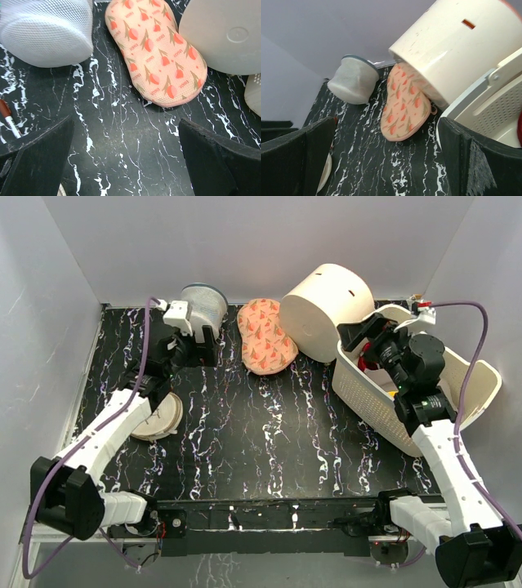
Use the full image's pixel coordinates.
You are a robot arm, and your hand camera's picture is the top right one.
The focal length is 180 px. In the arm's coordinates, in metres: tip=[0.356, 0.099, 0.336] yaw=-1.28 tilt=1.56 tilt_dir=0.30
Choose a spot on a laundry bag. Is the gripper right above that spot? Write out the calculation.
Laundry bag: pixel (404, 104)
Where the gripper would land: (471, 190)
Gap right in the image ≈ -0.117 m
Gap up in the image ≈ 0.239 m
Image right, in the arm's axes = (cos(yaw), sin(yaw)) = (cos(-1.28), sin(-1.28)) = (0.287, -0.958)
Image up, in the arm's axes = (-sin(yaw), cos(yaw)) = (0.958, 0.287)
Move = gap right × image right + gap up × image up = -0.117 × (0.287, -0.958) + 0.239 × (0.958, 0.287) = (0.195, 0.181) m
New position = tip + move = (0.356, 0.099) + (0.195, 0.181) = (0.551, 0.280) m
Length of the move = √(0.195² + 0.181²) = 0.266 m
Lined up (within 0.02 m)? 0.266 ≥ 0.02, so no
